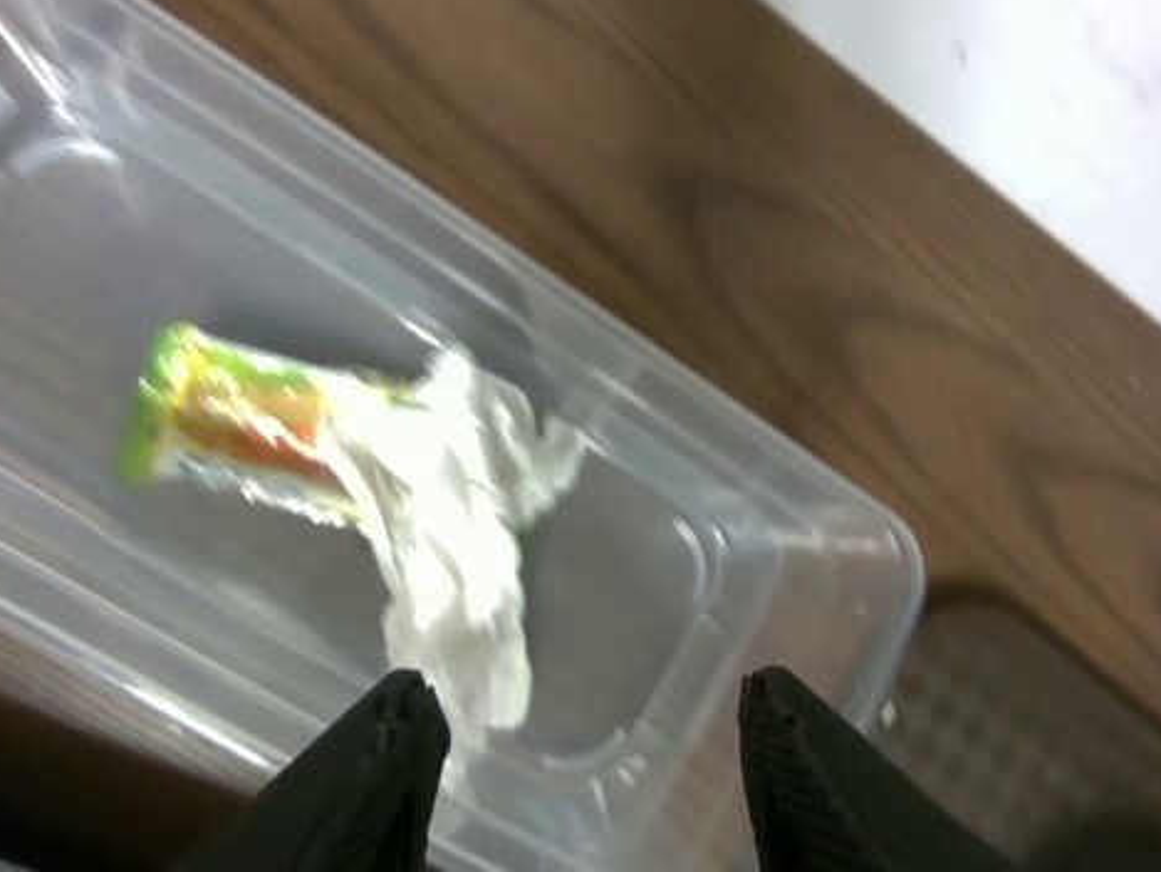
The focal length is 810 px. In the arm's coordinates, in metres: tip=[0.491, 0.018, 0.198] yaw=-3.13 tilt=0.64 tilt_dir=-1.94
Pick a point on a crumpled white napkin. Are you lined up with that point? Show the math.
Crumpled white napkin: at (451, 538)
Going straight down, the gripper lands at: (439, 604)
Error right in the image ~ 0.002 m
Error up in the image ~ 0.019 m
Image right, in the arm's axes = (cos(yaw), sin(yaw)) = (cos(-3.13), sin(-3.13)) = (-1.000, -0.012)
Image up, in the arm's axes = (-sin(yaw), cos(yaw)) = (0.012, -1.000)
Move = error right * image right + error up * image up = 0.002 * (-1.000, -0.012) + 0.019 * (0.012, -1.000) = (-0.002, -0.019) m
New position = tip + move = (0.491, 0.018) + (-0.002, -0.019) = (0.489, -0.001) m
Distance to move = sqrt((-0.002)**2 + (-0.019)**2) = 0.019 m
Lined up (within 0.02 m)? 0.019 < 0.02, so yes
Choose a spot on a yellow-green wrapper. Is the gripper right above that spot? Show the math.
Yellow-green wrapper: at (228, 427)
Going straight down, the gripper lands at: (439, 604)
Error right in the image ~ -0.065 m
Error up in the image ~ 0.054 m
Image right, in the arm's axes = (cos(yaw), sin(yaw)) = (cos(-3.13), sin(-3.13)) = (-1.000, -0.012)
Image up, in the arm's axes = (-sin(yaw), cos(yaw)) = (0.012, -1.000)
Move = error right * image right + error up * image up = -0.065 * (-1.000, -0.012) + 0.054 * (0.012, -1.000) = (0.066, -0.053) m
New position = tip + move = (0.491, 0.018) + (0.066, -0.053) = (0.557, -0.035) m
Distance to move = sqrt(0.066**2 + (-0.053)**2) = 0.085 m
Lined up (within 0.02 m)? 0.085 >= 0.02, so no
